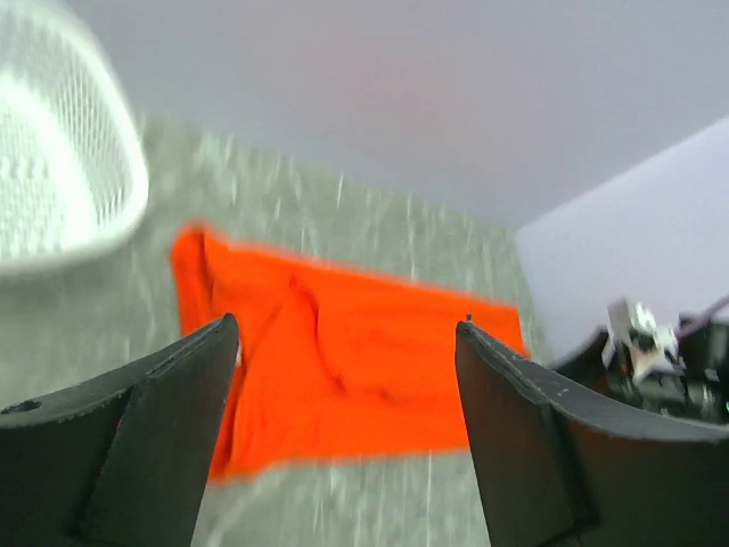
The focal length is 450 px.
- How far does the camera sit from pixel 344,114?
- 568 millimeters
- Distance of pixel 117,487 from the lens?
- 80 millimeters
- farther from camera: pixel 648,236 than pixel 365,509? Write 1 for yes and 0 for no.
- 1
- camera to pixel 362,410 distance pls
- 518 millimeters
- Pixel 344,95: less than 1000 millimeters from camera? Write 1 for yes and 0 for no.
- 1
